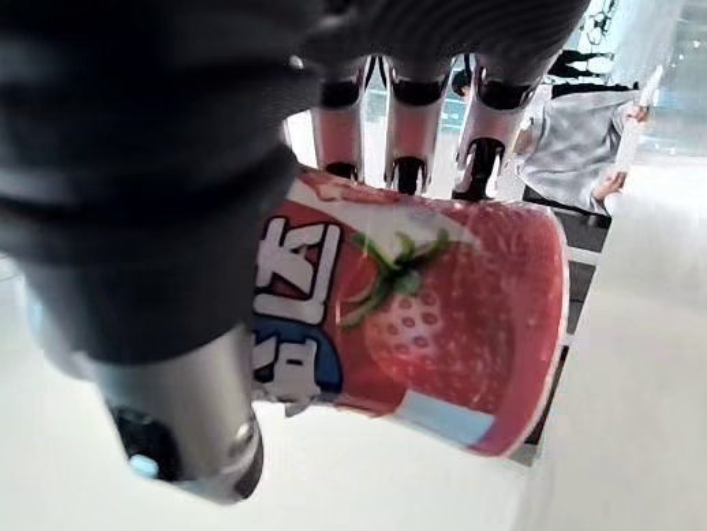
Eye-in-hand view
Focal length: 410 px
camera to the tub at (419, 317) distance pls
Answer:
9.6 cm
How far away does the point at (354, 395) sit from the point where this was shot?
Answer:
9.6 cm
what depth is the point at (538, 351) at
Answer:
9.3 cm
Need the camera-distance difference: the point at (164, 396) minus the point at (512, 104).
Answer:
-5.7 cm
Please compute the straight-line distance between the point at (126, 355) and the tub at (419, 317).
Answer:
6.1 cm
